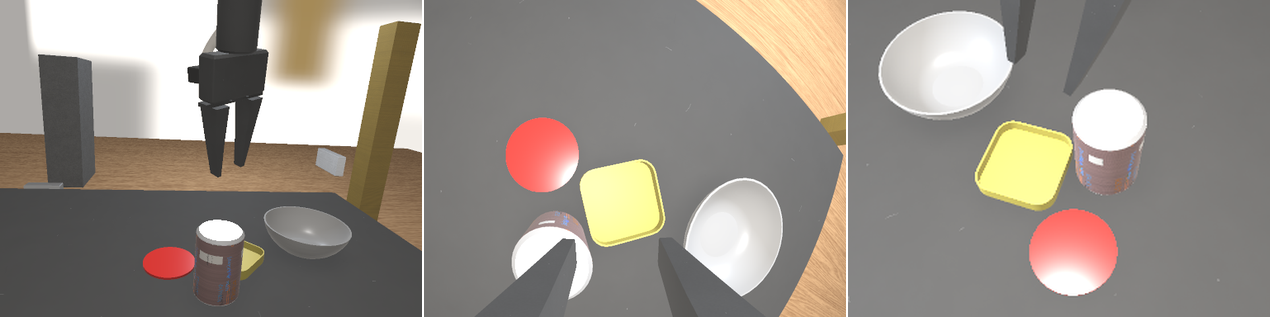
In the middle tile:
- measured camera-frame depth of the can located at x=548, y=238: 19.8 cm
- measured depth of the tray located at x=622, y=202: 32.5 cm
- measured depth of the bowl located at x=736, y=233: 36.9 cm
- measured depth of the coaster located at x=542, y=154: 30.2 cm
